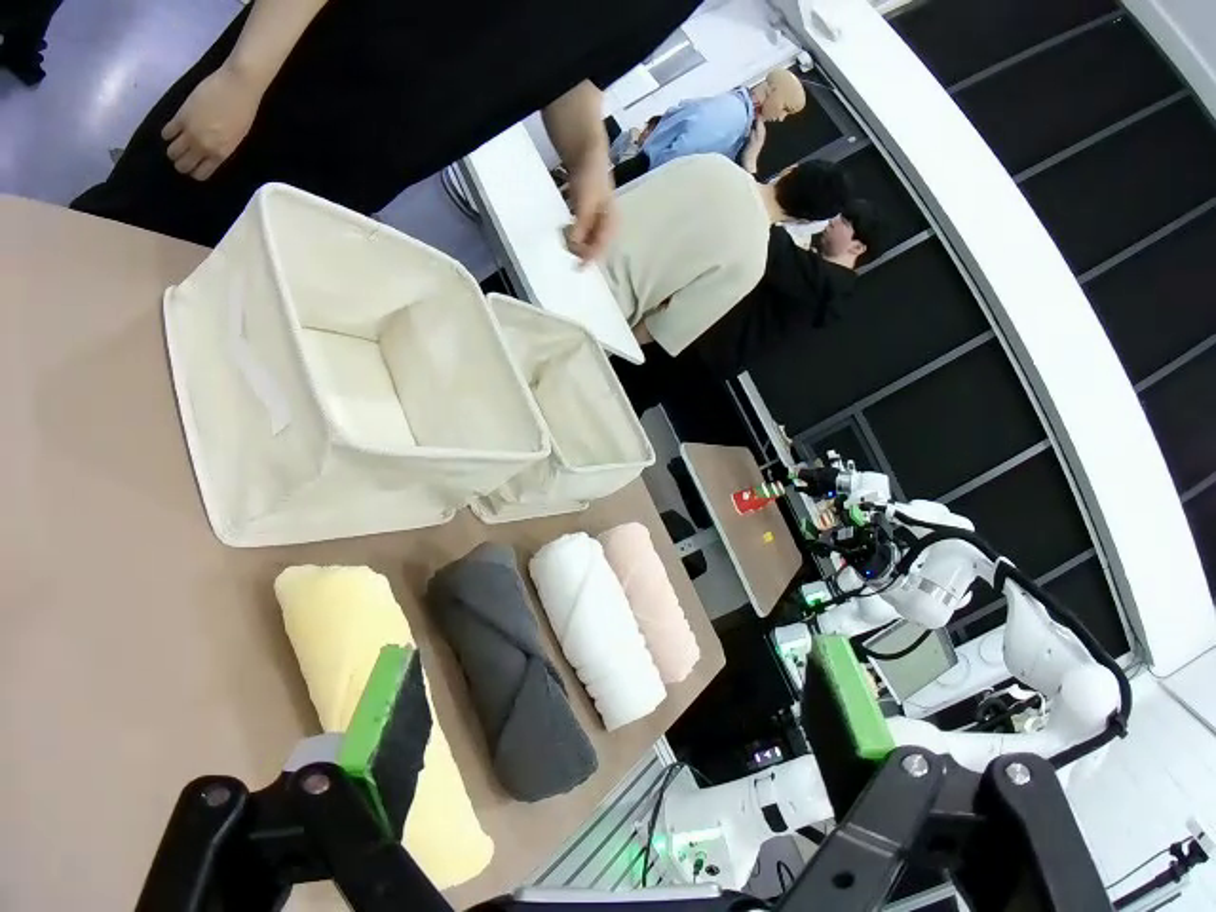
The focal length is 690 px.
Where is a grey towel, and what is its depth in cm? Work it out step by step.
Location: (542, 751)
Opposite edges: (462, 559), (558, 793)
Size in the image = sqrt((558 - 462)^2 + (793 - 559)^2) = 253 px
Physical size ≈ 20.3 cm
Depth = focal length * physical size / size in the image = 690 * 20.3 / 253 = 55.4 cm
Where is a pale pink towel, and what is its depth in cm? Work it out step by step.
Location: (677, 645)
Opposite edges: (619, 527), (685, 675)
Size in the image = sqrt((685 - 619)^2 + (675 - 527)^2) = 162 px
Physical size ≈ 22.0 cm
Depth = focal length * physical size / size in the image = 690 * 22.0 / 162 = 93.7 cm
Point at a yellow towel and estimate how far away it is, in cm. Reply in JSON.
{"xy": [339, 608], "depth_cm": 40.1}
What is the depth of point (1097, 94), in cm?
310.3
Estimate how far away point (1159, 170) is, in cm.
301.2
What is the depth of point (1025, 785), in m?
0.084
